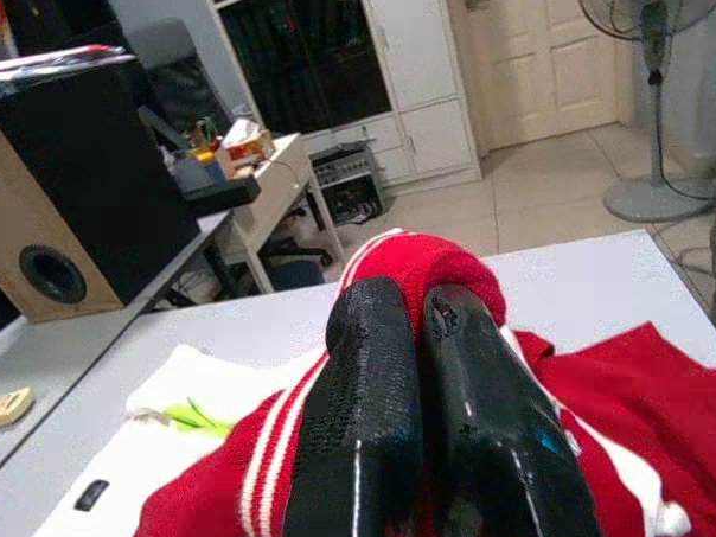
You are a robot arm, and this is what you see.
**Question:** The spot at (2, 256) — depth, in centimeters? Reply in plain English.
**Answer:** Looks like 76.6 centimetres.

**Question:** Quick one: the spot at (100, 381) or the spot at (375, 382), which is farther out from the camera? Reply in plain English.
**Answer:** the spot at (100, 381)

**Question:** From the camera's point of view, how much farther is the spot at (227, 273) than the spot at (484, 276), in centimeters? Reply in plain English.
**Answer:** About 94.1 centimetres further away.

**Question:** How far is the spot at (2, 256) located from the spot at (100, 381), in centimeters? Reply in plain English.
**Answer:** Estimated: 32.6 centimetres.

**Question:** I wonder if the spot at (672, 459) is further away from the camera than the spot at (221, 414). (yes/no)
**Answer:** No.

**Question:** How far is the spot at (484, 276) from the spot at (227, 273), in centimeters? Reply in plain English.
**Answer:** About 99.2 centimetres.

